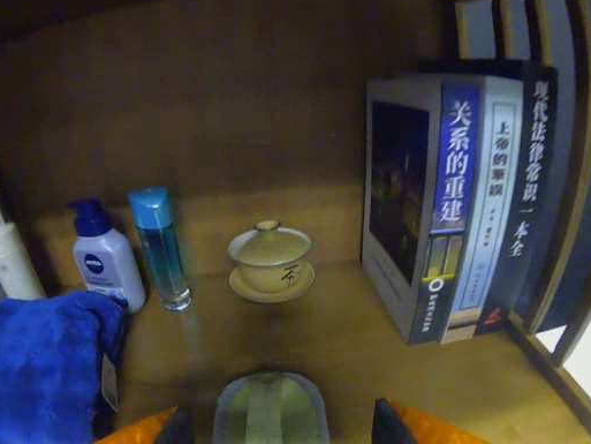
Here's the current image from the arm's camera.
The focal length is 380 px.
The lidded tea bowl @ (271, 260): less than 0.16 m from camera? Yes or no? No.
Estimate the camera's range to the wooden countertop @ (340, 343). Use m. 0.324
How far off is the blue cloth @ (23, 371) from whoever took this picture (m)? 0.204
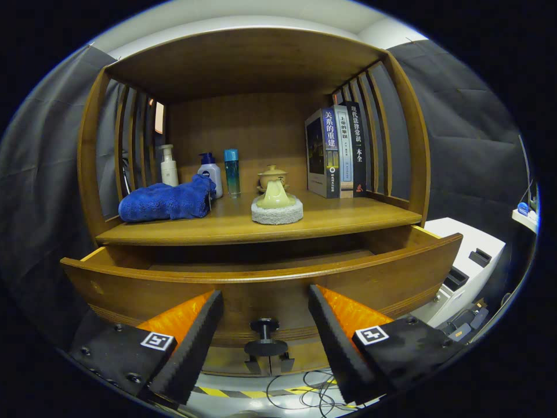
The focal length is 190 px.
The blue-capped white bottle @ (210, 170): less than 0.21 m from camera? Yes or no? No.
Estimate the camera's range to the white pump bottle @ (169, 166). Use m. 0.446
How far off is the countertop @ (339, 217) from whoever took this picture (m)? 0.281
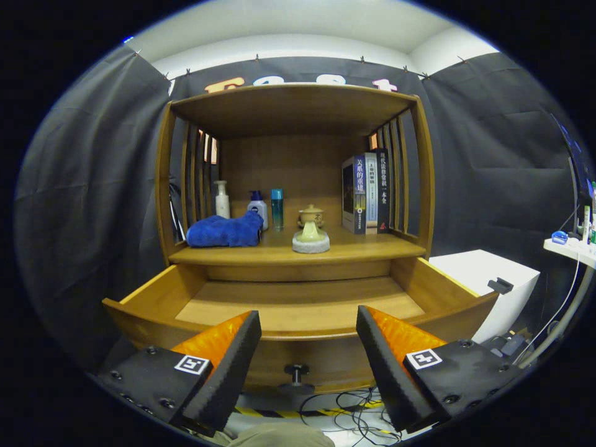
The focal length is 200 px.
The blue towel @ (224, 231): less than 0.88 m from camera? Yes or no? Yes.
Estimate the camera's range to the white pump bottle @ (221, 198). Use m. 0.622
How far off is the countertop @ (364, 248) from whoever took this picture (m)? 0.404
